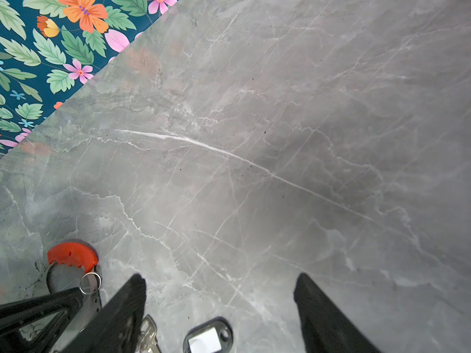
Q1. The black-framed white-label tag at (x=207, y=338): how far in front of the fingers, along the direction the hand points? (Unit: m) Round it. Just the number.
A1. 0.03

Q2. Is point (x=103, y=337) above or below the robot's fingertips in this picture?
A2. below

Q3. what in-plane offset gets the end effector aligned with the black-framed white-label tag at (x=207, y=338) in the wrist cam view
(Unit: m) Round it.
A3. 0.01 to the left, 0.11 down

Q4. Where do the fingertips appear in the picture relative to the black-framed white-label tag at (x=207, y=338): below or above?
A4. above

